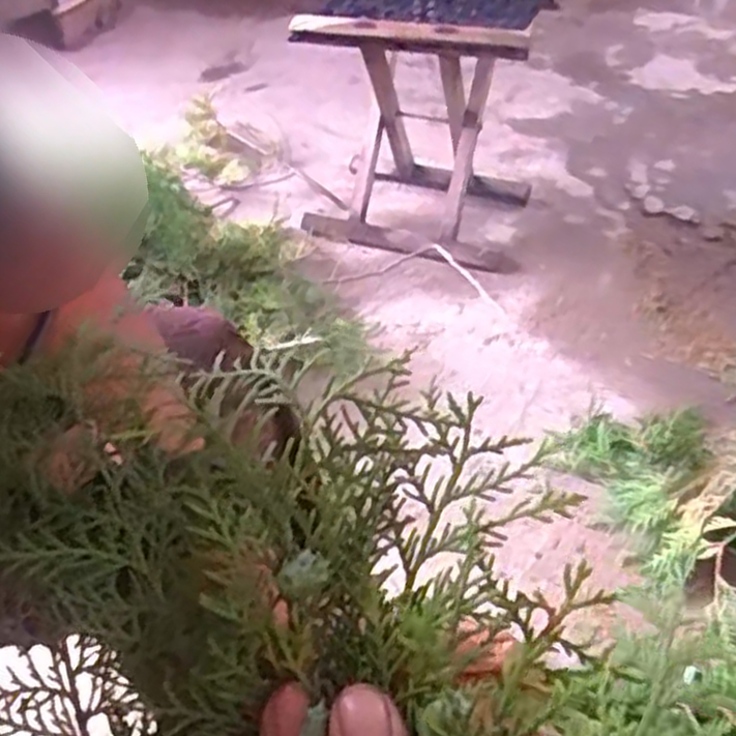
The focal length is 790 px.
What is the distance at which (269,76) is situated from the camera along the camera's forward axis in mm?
1788

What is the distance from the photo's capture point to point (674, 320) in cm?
108.2

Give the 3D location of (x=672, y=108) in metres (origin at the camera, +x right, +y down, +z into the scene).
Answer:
(0.676, -0.577, 1.792)

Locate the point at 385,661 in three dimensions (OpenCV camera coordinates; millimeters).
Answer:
(4, 66, 176)

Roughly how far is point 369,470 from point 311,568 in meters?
0.029

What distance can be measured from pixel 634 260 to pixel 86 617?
118.3 cm

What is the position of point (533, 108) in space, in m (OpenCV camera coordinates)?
(0.345, -0.541, 1.672)

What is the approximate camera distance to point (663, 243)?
1268mm

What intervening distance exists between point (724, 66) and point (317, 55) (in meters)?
0.944

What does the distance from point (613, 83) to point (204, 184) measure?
3.179 ft

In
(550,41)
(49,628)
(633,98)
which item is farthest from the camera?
(550,41)

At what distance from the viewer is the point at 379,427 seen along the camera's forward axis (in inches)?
7.67

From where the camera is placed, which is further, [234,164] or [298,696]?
[234,164]

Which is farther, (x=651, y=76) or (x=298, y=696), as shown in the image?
(x=651, y=76)

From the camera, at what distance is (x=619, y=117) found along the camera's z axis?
1.612 m

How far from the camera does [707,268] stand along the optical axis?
1220 mm

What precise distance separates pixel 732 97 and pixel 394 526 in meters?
1.819

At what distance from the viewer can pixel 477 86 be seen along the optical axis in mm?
1112

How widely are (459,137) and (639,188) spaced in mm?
421

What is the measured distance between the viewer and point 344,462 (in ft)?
0.635

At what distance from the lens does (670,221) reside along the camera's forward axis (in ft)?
4.259

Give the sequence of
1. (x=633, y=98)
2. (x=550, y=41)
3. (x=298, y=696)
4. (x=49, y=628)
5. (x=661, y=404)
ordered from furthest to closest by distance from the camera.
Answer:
(x=550, y=41) > (x=633, y=98) > (x=661, y=404) > (x=49, y=628) > (x=298, y=696)

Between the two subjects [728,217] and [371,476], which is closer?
[371,476]
